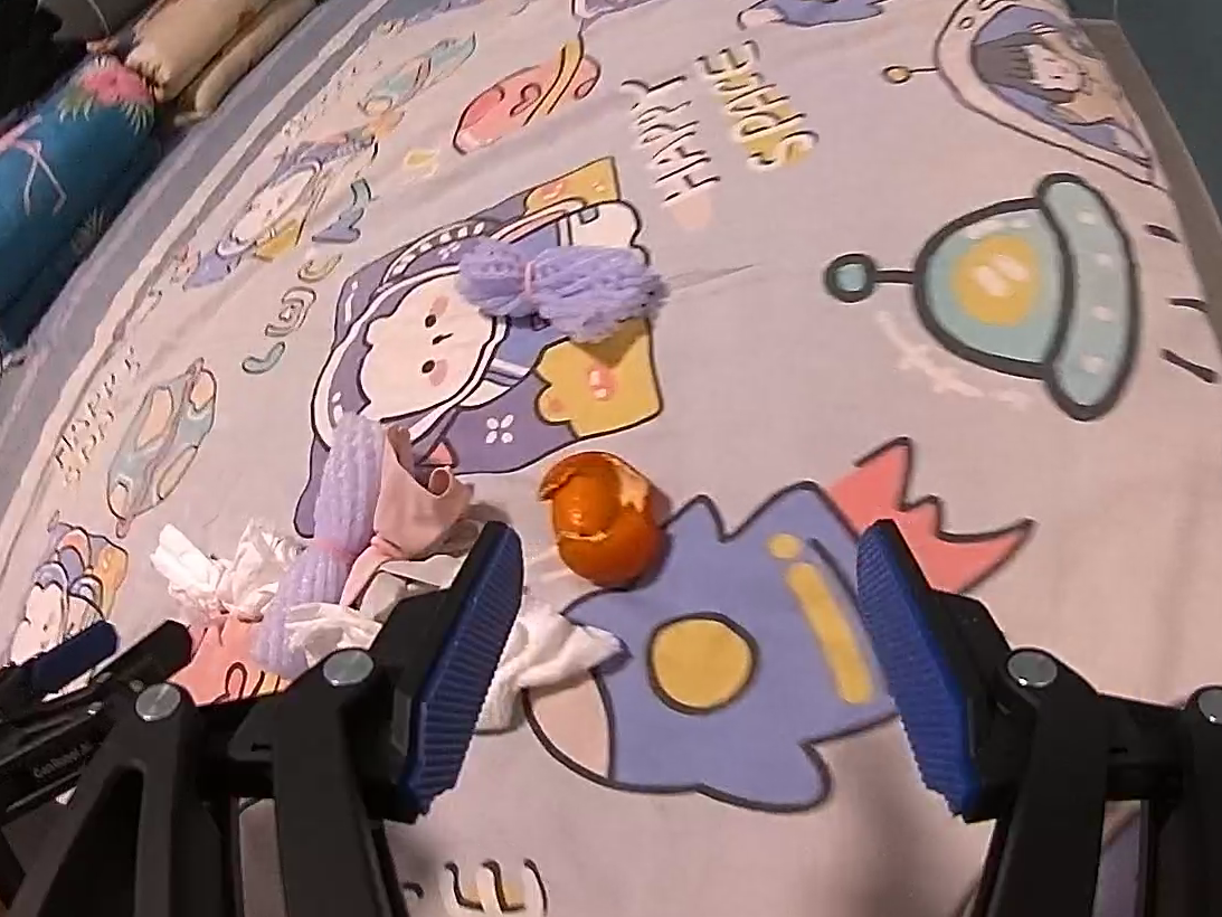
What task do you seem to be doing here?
Apparently picking up scattered items from a bed

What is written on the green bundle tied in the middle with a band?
The tied bundle is purple, not green, and has no visible writing.

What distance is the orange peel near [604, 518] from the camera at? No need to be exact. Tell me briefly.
Maybe 29 cm.

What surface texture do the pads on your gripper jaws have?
Fine parallel ridges

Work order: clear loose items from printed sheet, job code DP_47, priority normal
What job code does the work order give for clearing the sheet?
DP_47

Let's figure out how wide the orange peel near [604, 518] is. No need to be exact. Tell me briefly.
The orange peel near [604, 518]: about 4 cm.

